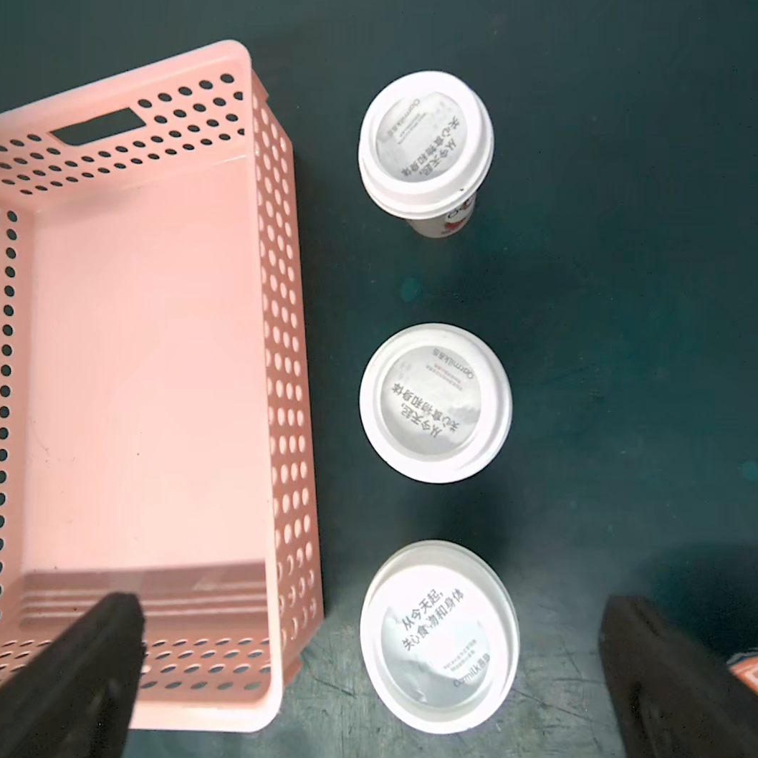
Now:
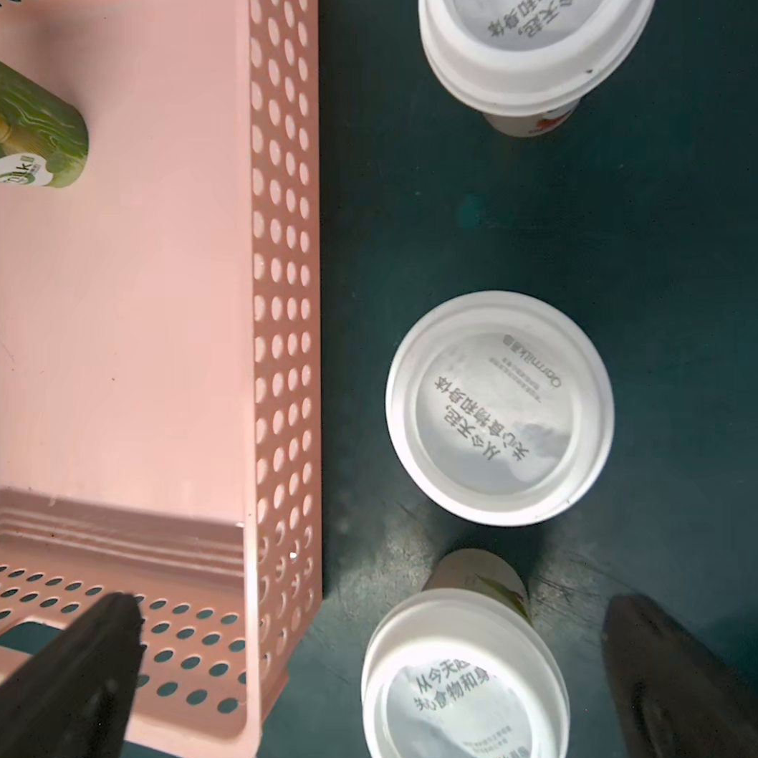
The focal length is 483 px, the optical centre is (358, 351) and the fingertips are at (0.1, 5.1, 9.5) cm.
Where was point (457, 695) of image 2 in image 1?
[433, 624]
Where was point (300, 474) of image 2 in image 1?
[300, 494]
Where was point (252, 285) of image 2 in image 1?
[263, 342]
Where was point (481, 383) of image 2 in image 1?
[423, 384]
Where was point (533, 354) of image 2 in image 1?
[453, 359]
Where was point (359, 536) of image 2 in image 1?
[351, 555]
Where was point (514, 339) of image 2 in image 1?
[440, 350]
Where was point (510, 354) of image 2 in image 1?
[438, 361]
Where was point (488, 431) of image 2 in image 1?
[432, 418]
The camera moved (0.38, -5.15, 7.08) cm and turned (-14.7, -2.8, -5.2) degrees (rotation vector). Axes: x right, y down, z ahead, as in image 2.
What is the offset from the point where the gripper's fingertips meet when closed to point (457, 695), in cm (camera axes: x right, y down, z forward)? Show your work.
Match in image 1: (433, 624)
Lens distortion: small
With the camera's turn undone = (433, 624) rotated by (14.7, 2.8, 5.2) degrees = (431, 486)
Shift in y = 486 − 695 = -209 px
Pixels from centre = 486 − 351 = 135 px
Depth = (focal length × move down − pixels from centre × move ahead) / shift = (483 × (-5.15) − 135 × 7.08) / (-209) = (-2487.45 − 955.8) / (-209) = -3443.25 / (-209) = 16.5 cm
Right of the camera ≈ 3.4 cm
Down from the camera ≈ 11.0 cm
From the fingertips = (right, down, depth) − fingertips = (3.4, 11.0, 16.5) − (0.1, 5.1, 9.5) = (3.3, 5.9, 7.0) cm
Is that point where the fingertips would close? no
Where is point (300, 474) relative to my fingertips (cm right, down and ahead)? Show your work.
Match in image 1: (300, 494)
Lens distortion: small
With the camera's turn undone = (300, 494) rotated by (14.7, 2.8, 5.2) degrees = (319, 361)
Shift in y = 361 − 474 = -113 px
Pixels from centre = 361 − 351 = 10 px
Depth = (focal length × move down − pixels from centre × move ahead) / shift = (483 × (-5.15) − 10 × 7.08) / (-113) = (-2487.45 − 70.8) / (-113) = -2558.25 / (-113) = 22.6 cm
Right of the camera ≈ -2.7 cm
Down from the camera ≈ 5.4 cm
From the fingertips = (right, down, depth) − fingertips = (-2.7, 5.4, 22.6) − (0.1, 5.1, 9.5) = (-2.8, 0.3, 13.1) cm
Is that point where the fingertips would close? no
